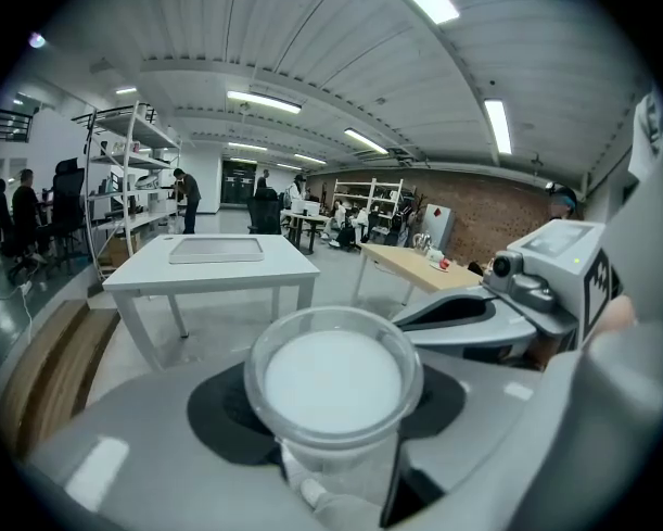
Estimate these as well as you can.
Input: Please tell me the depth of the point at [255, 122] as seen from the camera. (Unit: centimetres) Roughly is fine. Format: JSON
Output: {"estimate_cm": 281}
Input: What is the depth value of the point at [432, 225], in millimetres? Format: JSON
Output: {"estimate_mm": 2939}
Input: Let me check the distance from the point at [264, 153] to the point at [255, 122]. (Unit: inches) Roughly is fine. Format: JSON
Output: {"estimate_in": 117}
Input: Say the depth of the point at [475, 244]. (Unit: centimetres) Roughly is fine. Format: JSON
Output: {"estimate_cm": 269}
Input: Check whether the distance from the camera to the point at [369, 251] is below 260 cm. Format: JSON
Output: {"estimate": true}
